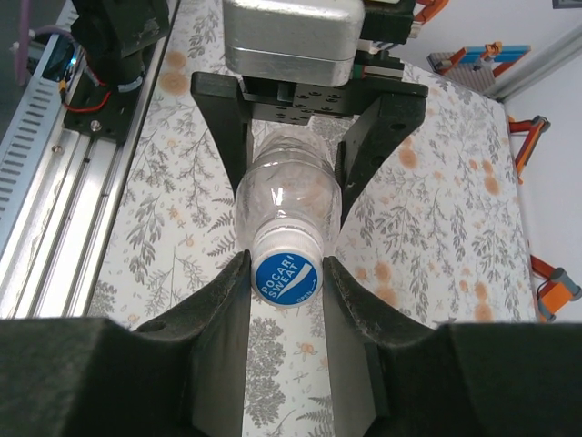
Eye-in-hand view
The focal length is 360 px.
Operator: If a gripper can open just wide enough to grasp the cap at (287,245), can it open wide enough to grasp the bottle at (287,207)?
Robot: no
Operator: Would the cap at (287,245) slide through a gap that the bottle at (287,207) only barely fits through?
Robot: yes
